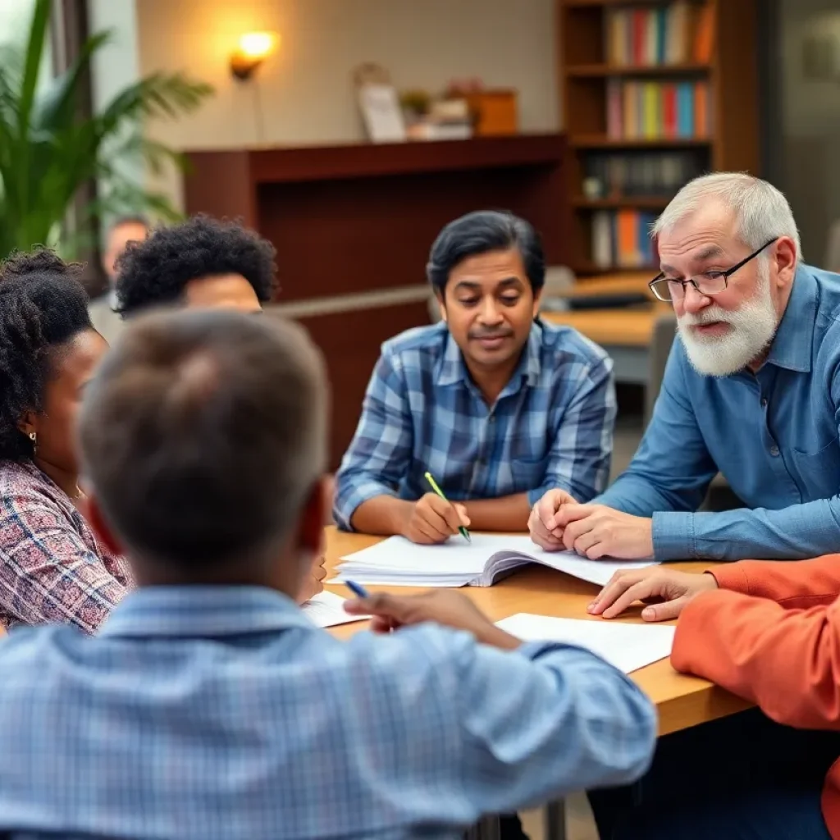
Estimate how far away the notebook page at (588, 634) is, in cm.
180.4
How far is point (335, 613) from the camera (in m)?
1.96
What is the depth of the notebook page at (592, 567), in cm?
210.7
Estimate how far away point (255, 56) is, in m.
6.23
